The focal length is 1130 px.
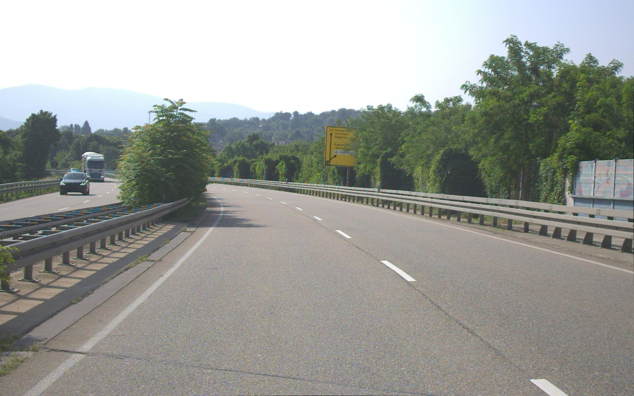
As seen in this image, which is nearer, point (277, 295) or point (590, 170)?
point (277, 295)

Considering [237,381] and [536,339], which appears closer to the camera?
[237,381]

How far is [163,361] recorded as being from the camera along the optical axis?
30.6ft

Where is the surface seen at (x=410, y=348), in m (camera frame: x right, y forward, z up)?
(0.85, 10.04, -1.36)

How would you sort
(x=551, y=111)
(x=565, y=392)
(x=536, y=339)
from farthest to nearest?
(x=551, y=111), (x=536, y=339), (x=565, y=392)

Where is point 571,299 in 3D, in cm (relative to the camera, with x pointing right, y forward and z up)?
(318, 1404, -130)

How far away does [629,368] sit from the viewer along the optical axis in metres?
9.13

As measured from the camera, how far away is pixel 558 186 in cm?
3905

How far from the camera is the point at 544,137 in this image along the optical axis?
139ft

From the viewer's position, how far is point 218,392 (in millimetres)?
8049

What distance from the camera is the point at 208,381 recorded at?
846 cm

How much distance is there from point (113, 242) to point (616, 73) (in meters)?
29.8

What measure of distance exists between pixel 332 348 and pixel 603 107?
1366 inches

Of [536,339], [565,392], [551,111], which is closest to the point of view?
[565,392]

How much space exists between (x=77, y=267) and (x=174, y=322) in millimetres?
5661

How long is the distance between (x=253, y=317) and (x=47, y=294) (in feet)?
9.71

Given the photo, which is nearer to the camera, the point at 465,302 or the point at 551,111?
the point at 465,302

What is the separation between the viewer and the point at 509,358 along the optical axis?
9498 millimetres

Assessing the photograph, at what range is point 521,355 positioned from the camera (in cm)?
974

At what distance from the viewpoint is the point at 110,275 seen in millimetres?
16440

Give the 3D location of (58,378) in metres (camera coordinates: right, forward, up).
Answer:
(-1.96, 8.64, -1.40)

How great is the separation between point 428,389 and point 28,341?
4107 mm

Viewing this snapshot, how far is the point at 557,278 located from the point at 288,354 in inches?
319
